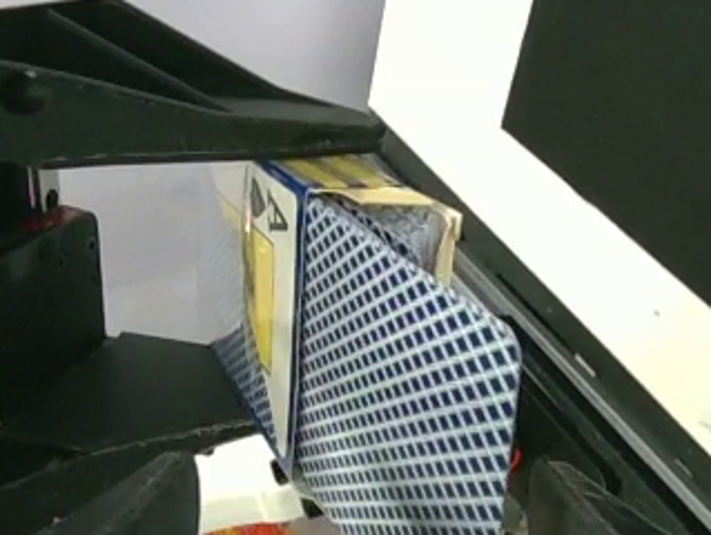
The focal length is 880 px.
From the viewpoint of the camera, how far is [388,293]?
5.56 inches

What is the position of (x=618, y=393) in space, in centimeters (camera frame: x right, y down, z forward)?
(13.5, 6.4, 44.1)

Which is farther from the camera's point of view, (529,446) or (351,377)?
(529,446)

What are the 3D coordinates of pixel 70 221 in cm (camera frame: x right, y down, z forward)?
(-7.5, -1.2, 23.6)

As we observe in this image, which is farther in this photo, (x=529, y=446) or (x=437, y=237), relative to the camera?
(x=529, y=446)

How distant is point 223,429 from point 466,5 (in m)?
0.389

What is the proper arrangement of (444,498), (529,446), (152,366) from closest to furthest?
(444,498), (152,366), (529,446)

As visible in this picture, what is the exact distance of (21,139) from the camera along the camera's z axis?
17.1 cm

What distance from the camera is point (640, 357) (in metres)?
0.423

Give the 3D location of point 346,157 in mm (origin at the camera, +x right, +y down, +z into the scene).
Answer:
(-2, -24, 202)

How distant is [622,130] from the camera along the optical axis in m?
0.424

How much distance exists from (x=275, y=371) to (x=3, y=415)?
73 mm

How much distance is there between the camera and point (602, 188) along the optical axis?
440mm

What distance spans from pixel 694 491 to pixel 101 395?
0.291 m

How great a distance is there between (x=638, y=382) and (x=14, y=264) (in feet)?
1.021

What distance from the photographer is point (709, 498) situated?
38.9cm

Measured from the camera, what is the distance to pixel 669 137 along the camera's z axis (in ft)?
1.301

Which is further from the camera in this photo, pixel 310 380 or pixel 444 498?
pixel 310 380

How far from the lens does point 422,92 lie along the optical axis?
0.595 metres

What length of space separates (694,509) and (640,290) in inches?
4.21

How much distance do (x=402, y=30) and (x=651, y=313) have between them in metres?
0.290

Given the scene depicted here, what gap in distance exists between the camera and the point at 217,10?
0.638m

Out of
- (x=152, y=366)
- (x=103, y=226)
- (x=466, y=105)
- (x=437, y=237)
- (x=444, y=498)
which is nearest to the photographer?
(x=444, y=498)
